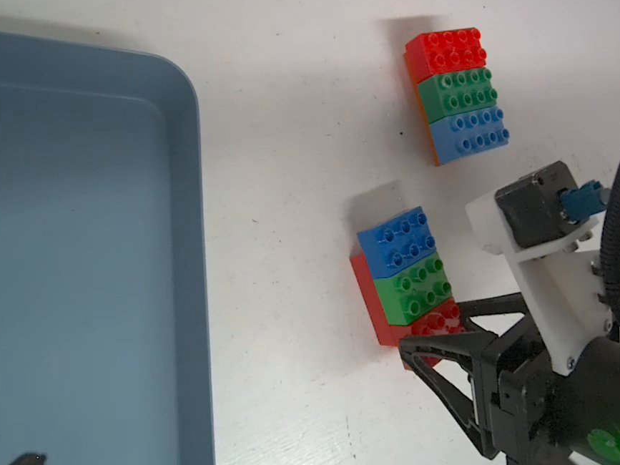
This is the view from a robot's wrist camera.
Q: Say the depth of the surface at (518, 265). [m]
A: 0.254 m
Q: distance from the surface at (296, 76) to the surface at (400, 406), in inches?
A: 9.4 in
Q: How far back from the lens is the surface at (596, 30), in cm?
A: 57.1 cm
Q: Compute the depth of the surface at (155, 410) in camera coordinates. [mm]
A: 277 mm
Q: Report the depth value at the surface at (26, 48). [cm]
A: 23.4 cm
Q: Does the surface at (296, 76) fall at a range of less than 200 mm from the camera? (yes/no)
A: no
